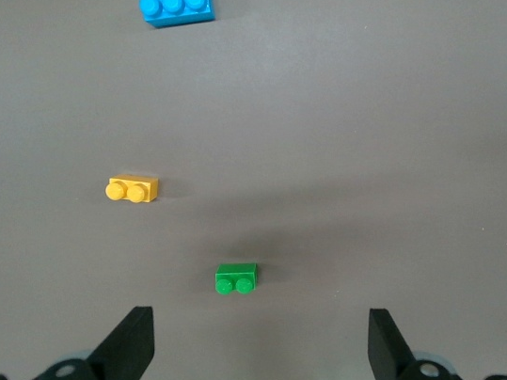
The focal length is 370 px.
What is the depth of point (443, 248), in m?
0.616
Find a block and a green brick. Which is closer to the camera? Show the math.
Block: pixel (190, 7), depth ≈ 50.2 cm
Green brick: pixel (233, 277), depth ≈ 58.5 cm
Depths: 50.2 < 58.5
Closer: block
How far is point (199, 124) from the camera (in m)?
0.575
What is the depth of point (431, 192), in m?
0.598
